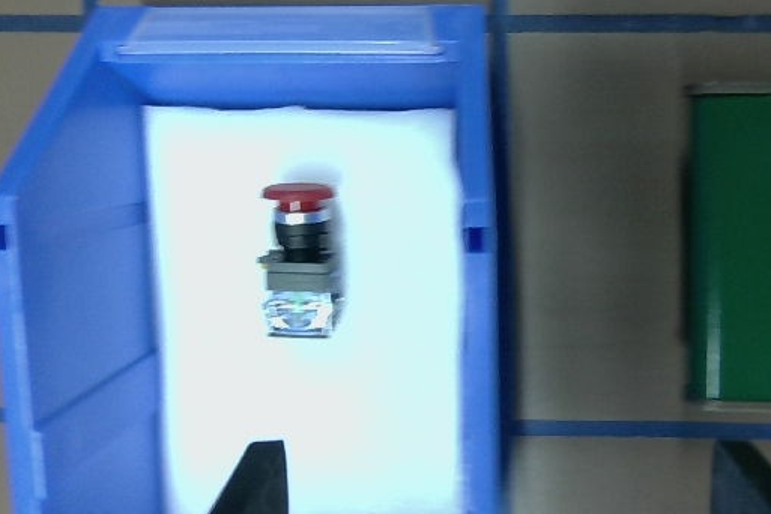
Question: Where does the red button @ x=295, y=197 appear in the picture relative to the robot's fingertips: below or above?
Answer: above

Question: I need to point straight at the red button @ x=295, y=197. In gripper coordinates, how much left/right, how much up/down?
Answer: left: 9.1 centimeters and up: 4.0 centimeters

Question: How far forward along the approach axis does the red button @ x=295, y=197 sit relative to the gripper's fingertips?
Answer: about 18.7 centimeters

